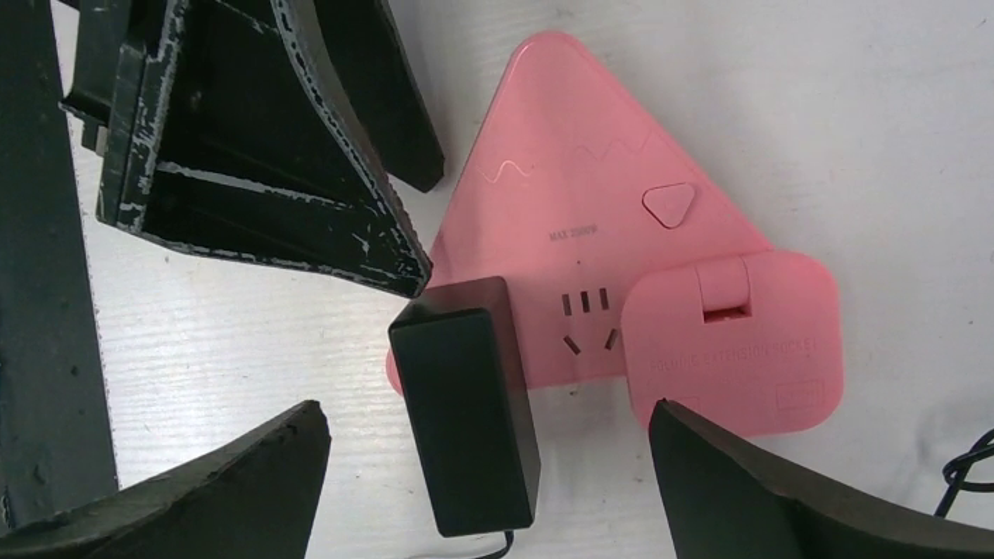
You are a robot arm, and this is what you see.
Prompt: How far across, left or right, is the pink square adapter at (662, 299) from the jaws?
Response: right: 0.054 m

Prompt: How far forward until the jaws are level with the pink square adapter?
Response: about 0.051 m

